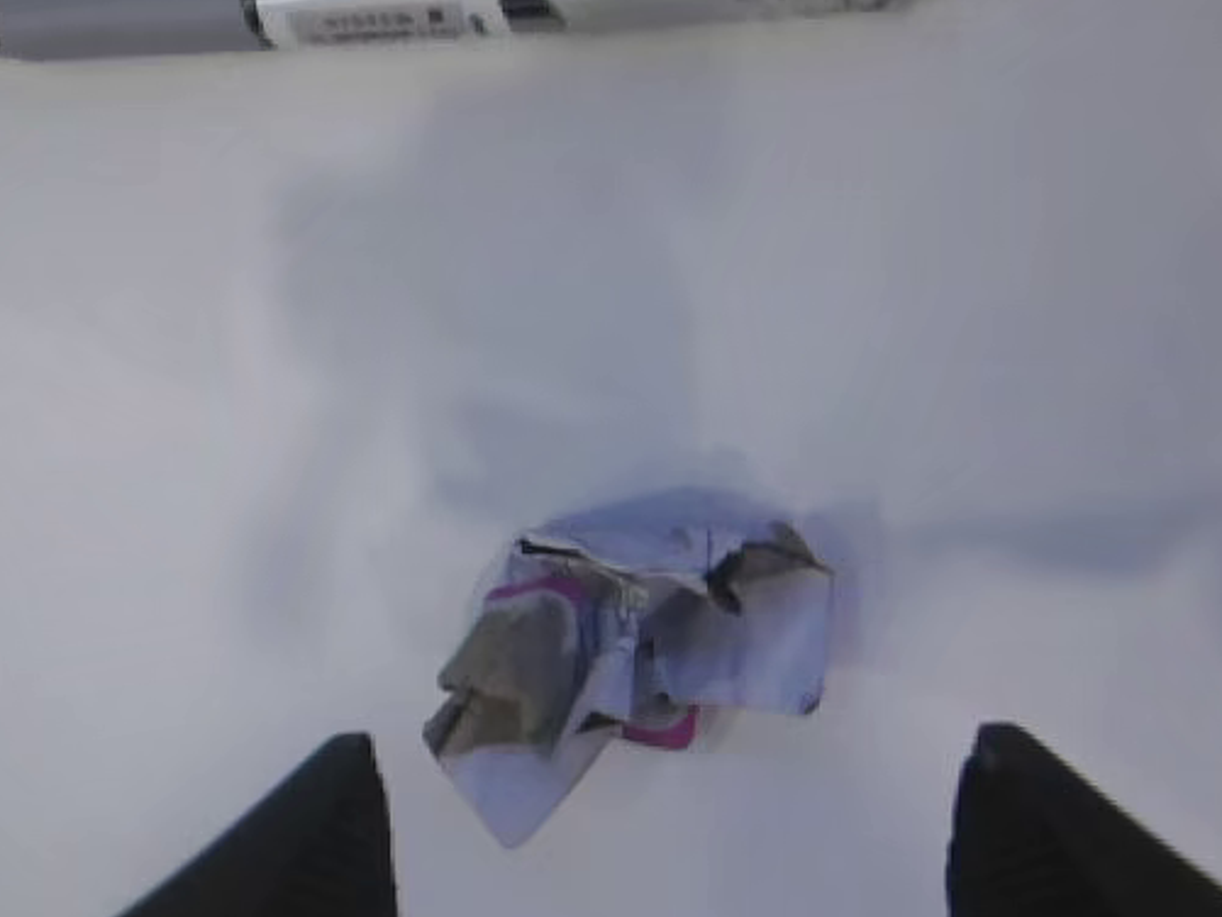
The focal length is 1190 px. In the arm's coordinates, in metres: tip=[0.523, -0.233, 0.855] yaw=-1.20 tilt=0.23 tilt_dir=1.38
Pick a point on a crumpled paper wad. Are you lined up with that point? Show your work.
Crumpled paper wad: at (623, 659)
Spot straight below the gripper: (713, 614)
Error right in the picture ~ -0.011 m
Error up in the picture ~ -0.004 m
Picture right, in the arm's axes = (cos(yaw), sin(yaw)) = (cos(-1.20), sin(-1.20)) = (0.362, -0.932)
Picture up, in the arm's axes = (-sin(yaw), cos(yaw)) = (0.932, 0.362)
Move = error right * picture right + error up * picture up = -0.011 * (0.362, -0.932) + (-0.004) * (0.932, 0.362) = (-0.008, 0.009) m
New position = tip + move = (0.523, -0.233) + (-0.008, 0.009) = (0.515, -0.224) m
Distance to move = sqrt((-0.008)**2 + 0.009**2) = 0.012 m
Lined up (within 0.02 m)? 0.012 < 0.02, so yes
